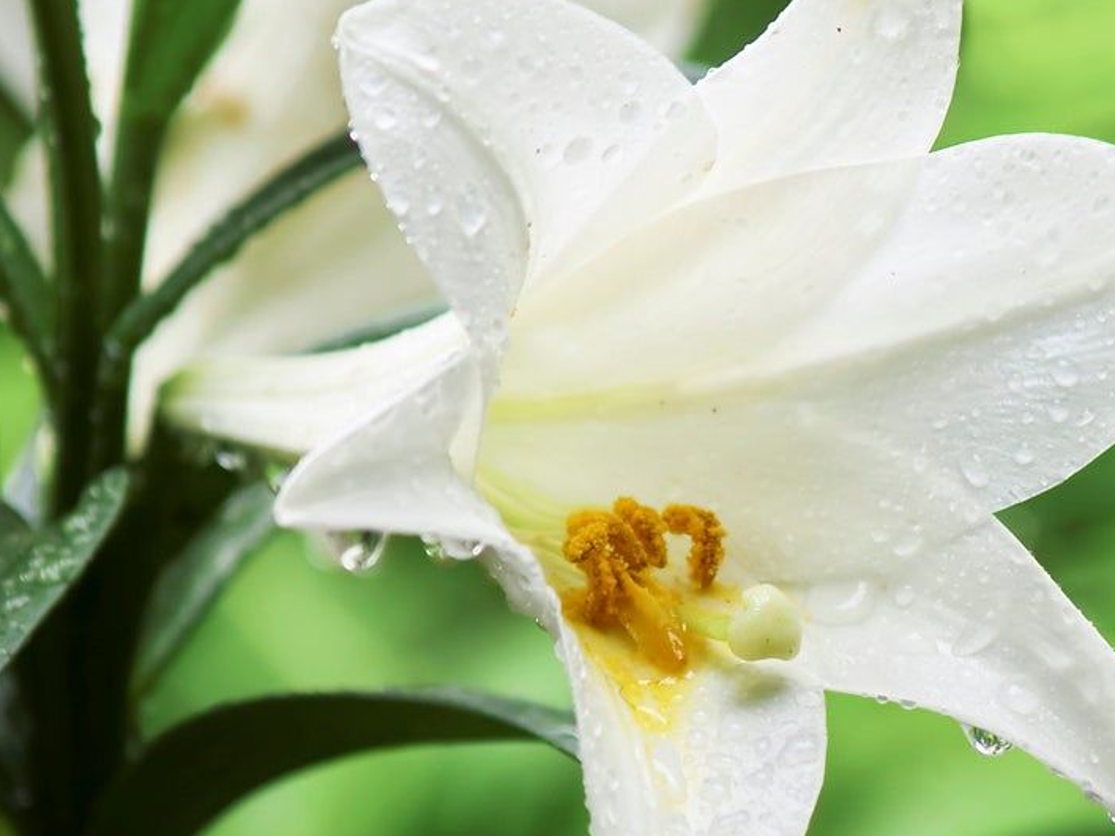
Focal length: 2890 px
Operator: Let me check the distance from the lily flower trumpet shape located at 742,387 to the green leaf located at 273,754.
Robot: Best guess: 7.2 cm.
